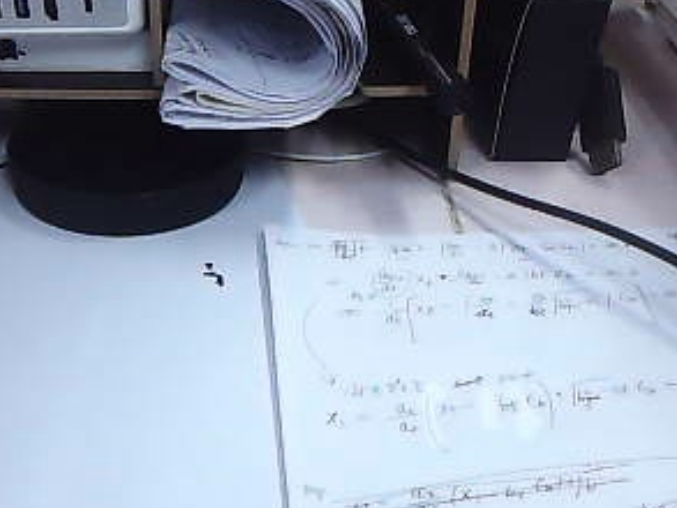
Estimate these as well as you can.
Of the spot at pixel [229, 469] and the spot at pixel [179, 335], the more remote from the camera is the spot at pixel [179, 335].
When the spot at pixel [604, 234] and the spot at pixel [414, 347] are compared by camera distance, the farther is the spot at pixel [604, 234].
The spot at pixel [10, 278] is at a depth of 39.1cm.
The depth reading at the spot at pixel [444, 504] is 30.7cm.
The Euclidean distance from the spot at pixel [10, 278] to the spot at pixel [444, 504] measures 18.6cm.
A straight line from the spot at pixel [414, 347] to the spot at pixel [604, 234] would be 11.5cm long.
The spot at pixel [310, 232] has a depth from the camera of 42.8cm.
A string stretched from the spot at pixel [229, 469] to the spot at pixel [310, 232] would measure 13.7cm.
